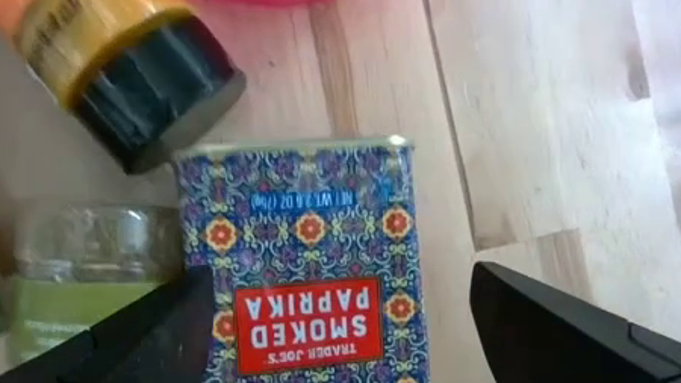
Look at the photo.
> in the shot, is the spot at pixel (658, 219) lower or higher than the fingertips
higher
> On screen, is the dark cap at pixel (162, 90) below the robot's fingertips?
no
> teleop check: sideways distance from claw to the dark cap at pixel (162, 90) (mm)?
left 46
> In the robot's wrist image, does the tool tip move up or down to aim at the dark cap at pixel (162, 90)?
up
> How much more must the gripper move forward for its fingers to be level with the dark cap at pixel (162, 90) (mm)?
27
